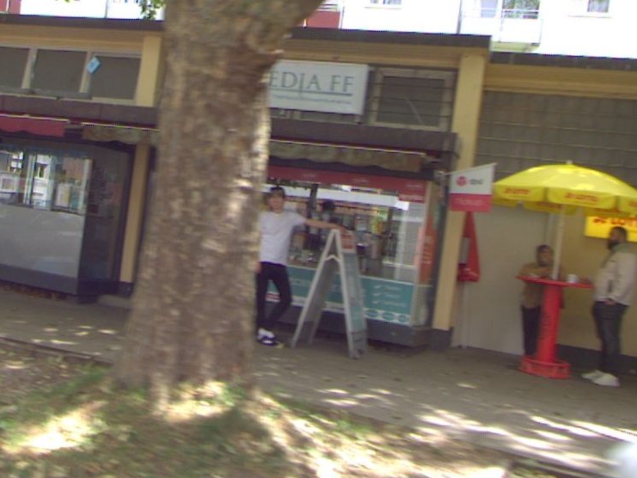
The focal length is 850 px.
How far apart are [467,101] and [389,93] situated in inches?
41.5

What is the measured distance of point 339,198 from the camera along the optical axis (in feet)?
52.2

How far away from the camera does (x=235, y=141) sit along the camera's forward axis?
5.27 m

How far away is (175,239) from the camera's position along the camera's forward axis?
5.24 m

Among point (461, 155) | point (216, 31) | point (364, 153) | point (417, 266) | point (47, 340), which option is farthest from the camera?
point (461, 155)

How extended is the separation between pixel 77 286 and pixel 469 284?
17.7 feet

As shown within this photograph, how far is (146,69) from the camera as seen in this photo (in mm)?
12328

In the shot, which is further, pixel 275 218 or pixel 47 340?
pixel 275 218

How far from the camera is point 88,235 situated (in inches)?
458

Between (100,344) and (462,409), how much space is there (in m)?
3.57

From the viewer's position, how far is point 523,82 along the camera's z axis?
12090 millimetres

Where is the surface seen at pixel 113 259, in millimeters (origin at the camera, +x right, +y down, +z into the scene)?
(-3031, 294, 12327)

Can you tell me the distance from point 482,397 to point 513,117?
15.8 feet

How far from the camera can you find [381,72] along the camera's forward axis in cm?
1199

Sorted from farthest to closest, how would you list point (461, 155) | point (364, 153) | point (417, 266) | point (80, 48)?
1. point (80, 48)
2. point (461, 155)
3. point (417, 266)
4. point (364, 153)

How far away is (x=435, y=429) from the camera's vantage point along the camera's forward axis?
6.84 meters

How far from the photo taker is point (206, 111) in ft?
16.9

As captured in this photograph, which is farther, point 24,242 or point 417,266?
point 24,242

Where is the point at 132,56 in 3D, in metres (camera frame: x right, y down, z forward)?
(-2.82, -2.70, 12.70)

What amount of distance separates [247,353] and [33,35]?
9170 millimetres

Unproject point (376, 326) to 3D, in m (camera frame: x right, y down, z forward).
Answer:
(0.68, 1.02, 10.62)

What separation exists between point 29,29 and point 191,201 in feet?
28.8
